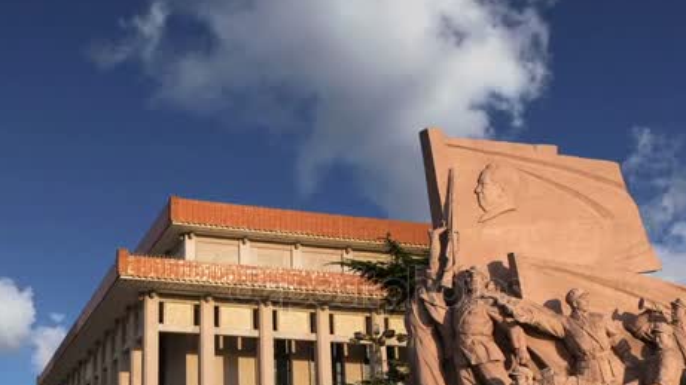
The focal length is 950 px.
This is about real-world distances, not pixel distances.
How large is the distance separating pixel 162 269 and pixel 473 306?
2020 cm

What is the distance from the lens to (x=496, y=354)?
9.61 metres

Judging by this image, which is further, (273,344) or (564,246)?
(273,344)

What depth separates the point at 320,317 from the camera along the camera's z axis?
3084 cm

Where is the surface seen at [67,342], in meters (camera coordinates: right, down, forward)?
(-10.37, 5.67, 36.36)

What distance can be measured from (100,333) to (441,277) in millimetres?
25916

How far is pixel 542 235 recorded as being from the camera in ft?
37.6

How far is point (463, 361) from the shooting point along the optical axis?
9696 mm

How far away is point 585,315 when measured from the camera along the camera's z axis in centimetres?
983

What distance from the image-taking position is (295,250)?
33.6 meters

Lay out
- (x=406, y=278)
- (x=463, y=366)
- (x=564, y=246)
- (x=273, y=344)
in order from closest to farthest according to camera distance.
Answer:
1. (x=463, y=366)
2. (x=564, y=246)
3. (x=406, y=278)
4. (x=273, y=344)

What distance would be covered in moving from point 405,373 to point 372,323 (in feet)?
49.3

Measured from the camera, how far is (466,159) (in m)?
11.7

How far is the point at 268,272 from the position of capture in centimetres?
2982

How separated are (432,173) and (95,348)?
2698 cm

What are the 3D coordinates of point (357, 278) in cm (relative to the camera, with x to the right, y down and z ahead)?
(48, 277, 3061)

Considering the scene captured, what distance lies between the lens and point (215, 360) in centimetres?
3095

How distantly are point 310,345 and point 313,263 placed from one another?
297cm

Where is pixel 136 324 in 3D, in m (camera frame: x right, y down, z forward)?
(-6.52, 4.18, 30.33)

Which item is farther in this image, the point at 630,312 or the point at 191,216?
the point at 191,216

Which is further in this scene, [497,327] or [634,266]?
[634,266]

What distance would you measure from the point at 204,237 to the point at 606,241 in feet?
74.4

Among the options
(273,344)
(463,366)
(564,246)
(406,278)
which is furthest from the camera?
(273,344)
